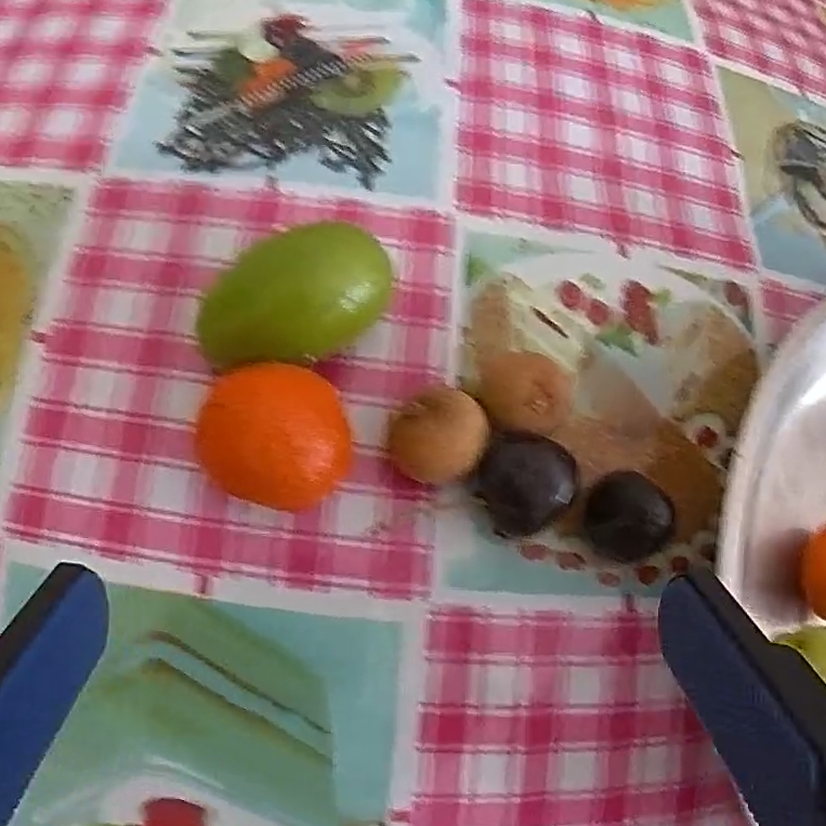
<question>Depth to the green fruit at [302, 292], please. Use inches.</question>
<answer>Roughly 6.7 in.</answer>
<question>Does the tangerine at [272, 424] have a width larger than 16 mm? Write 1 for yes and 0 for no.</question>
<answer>1</answer>
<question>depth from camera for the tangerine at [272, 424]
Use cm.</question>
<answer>Roughly 15.4 cm.</answer>
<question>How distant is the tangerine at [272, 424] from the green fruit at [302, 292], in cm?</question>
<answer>roughly 3.7 cm</answer>
